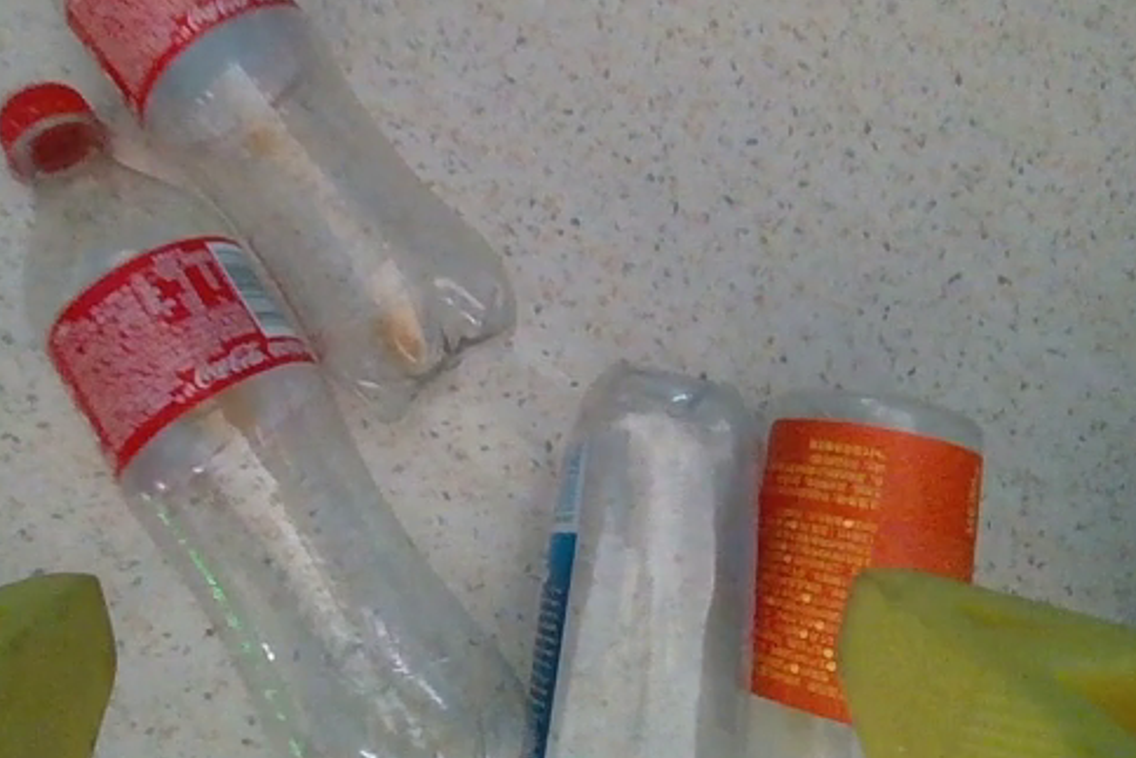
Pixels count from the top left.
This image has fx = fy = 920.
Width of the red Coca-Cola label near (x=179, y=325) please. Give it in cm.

Looks like 5.7 cm.

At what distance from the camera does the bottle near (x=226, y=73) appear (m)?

Its depth is about 0.261 m.

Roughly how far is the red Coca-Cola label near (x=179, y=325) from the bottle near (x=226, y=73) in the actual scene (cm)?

7.4 cm

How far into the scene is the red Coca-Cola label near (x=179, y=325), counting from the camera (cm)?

Maybe 24.0 cm.

